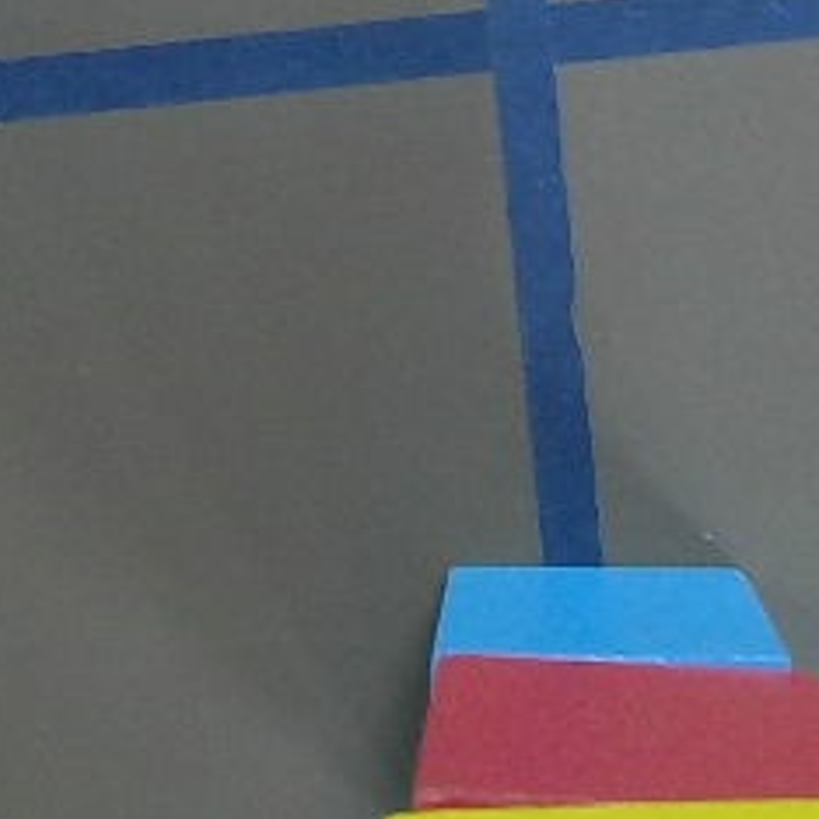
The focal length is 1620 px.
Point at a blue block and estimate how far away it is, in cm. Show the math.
Position in the image: (589, 596)
Edge pixels: (443, 614), (768, 618)
Apparent size = √((768 − 443)² + (618 − 614)²) = 325 px
True size ≈ 4.6 cm
Depth = focal length × true size / apparent size = 1620 × 4.6 / 325 = 22.9 cm
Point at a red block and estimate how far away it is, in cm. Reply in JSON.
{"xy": [526, 733], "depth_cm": 19.0}
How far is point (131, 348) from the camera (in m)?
0.26
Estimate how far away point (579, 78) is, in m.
0.26
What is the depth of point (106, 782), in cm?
26.4
